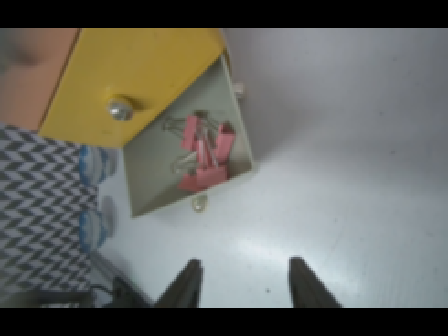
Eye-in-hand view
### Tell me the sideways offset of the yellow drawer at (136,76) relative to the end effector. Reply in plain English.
Taken left-right from the claw, the yellow drawer at (136,76) is located 8.9 cm left.

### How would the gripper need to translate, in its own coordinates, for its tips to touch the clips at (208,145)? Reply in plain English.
Using the gripper's own axes, the move from the fingertips to the clips at (208,145) is 3.8 cm left, 2.0 cm up and 15.8 cm forward.

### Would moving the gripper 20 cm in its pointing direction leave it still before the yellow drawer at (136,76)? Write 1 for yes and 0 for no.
0

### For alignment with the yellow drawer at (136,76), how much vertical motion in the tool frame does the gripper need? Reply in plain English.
On the wrist cam picture, the yellow drawer at (136,76) is away from where the fingers aim, vertically, by 9.7 cm up.

